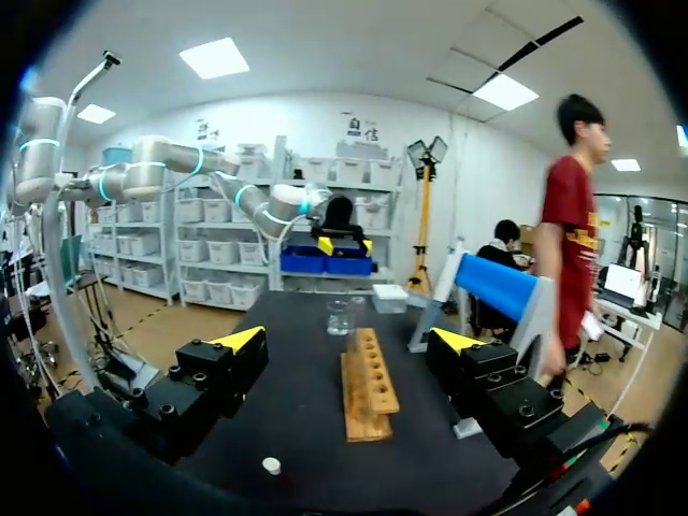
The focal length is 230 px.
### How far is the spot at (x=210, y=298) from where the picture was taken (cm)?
206.2 cm

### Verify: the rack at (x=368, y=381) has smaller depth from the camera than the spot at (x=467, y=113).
yes

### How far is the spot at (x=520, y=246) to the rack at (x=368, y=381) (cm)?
344.3 cm

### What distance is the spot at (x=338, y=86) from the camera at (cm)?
216.0 cm

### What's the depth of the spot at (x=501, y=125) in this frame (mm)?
2376 mm

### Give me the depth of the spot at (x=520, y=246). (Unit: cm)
264.6 cm

